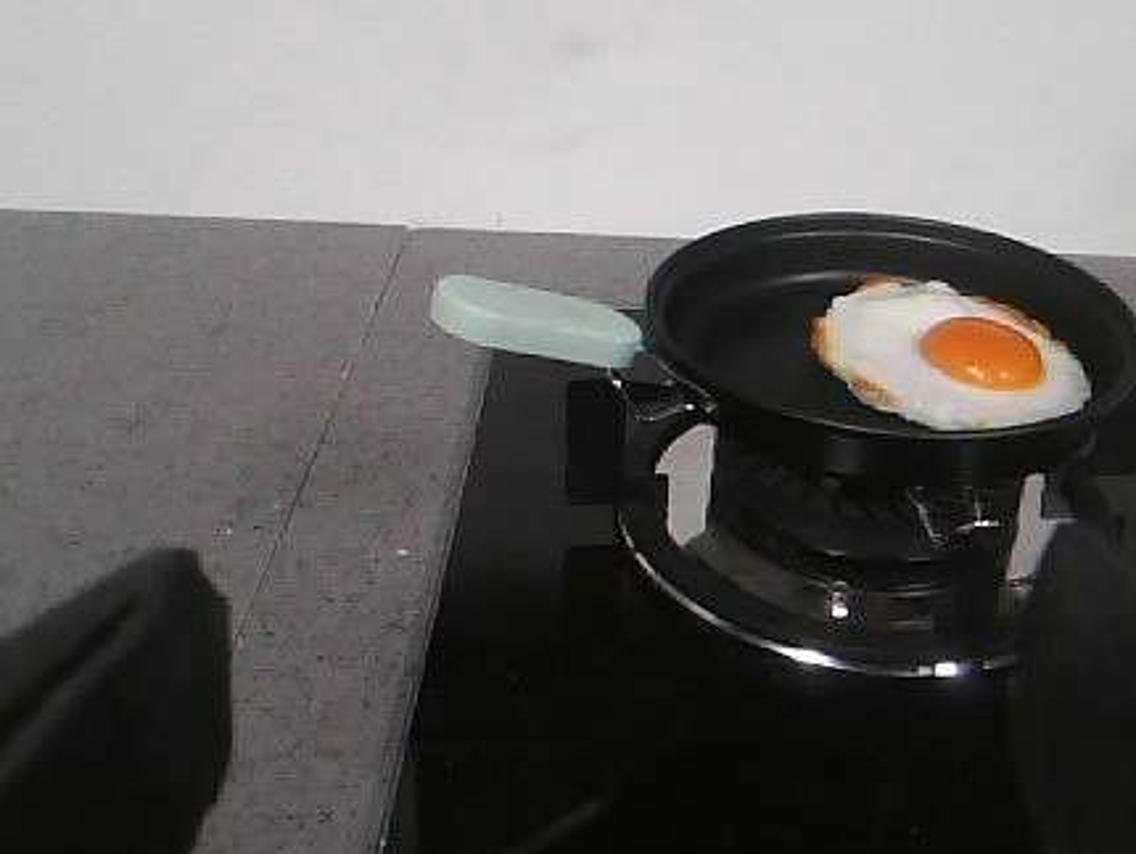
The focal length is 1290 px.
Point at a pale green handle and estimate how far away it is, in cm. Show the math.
Position in the image: (492, 315)
Edges: (431, 301), (641, 343)
Span in pixels = sqrt((641 - 431)**2 + (343 - 301)**2) = 214 px
Actual span ~ 6.4 cm
Depth = focal length * actual span / span in pixels = 1290 * 6.4 / 214 = 38.6 cm
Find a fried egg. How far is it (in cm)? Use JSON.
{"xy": [947, 358], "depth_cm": 43.1}
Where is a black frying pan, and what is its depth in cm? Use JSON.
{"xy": [735, 302], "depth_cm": 48.8}
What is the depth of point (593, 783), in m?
0.360
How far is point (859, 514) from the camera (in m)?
0.421
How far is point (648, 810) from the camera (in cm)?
35.2
